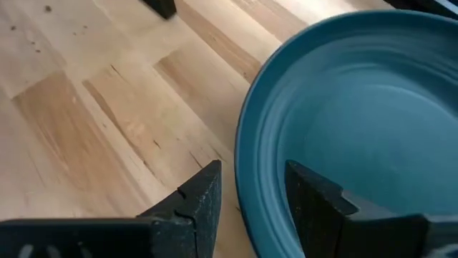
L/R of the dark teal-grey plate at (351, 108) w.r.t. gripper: Right.
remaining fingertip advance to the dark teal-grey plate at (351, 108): 53 millimeters.
